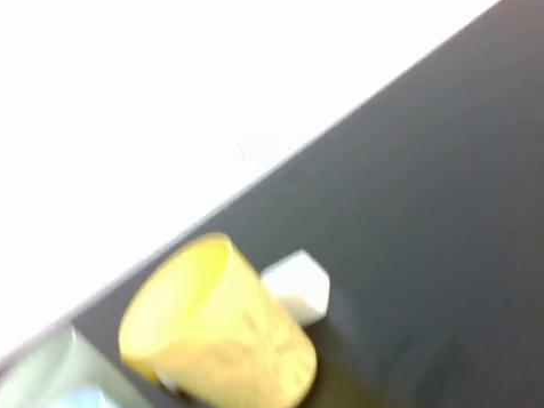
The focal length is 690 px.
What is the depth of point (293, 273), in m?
0.397
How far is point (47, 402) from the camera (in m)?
0.380
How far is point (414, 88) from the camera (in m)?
0.505
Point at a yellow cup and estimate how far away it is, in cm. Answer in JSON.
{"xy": [204, 325], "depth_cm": 31.9}
